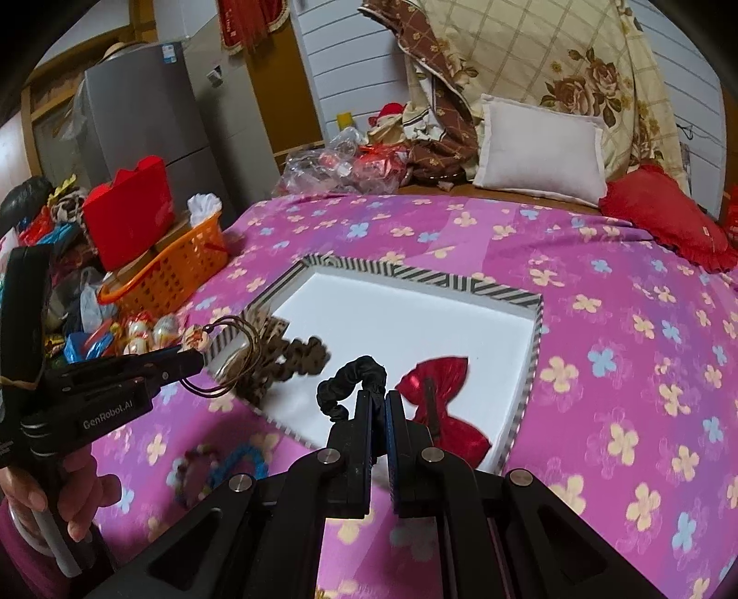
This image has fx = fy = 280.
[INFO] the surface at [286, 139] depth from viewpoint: 1124mm
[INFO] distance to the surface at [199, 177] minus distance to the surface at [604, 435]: 866mm
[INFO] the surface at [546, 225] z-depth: 418mm
